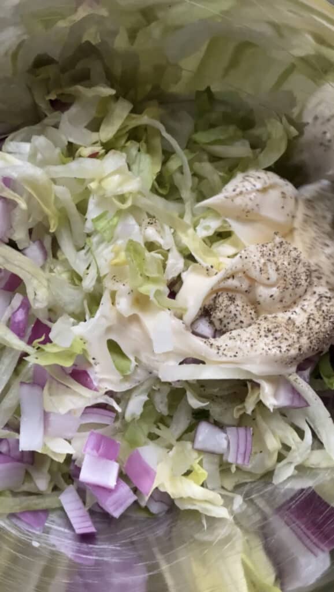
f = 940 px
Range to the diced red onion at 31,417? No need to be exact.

Somewhere near 27 cm.

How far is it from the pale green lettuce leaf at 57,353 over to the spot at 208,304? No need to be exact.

Around 5 cm.

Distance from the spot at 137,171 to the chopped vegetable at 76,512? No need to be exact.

Straight line: 10 cm.

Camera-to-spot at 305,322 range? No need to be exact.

27 cm, roughly.

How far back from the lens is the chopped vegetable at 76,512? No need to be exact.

28 cm, roughly.

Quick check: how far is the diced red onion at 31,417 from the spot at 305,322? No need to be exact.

That's roughly 8 cm.

